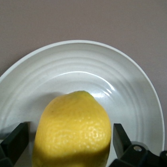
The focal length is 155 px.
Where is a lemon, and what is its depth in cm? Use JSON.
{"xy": [71, 131], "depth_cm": 10.2}
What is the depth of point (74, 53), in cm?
15.5
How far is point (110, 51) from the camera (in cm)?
16.4
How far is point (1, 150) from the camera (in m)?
0.102
